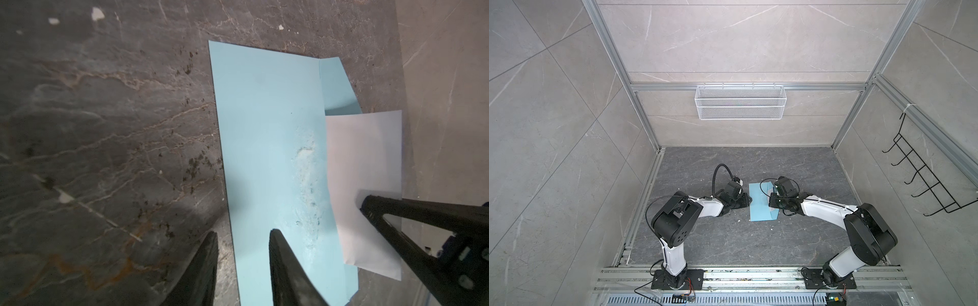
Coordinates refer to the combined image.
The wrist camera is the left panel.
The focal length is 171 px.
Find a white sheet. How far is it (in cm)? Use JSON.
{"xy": [365, 164], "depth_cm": 14.4}
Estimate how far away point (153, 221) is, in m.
0.088
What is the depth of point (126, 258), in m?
0.080
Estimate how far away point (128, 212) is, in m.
0.082
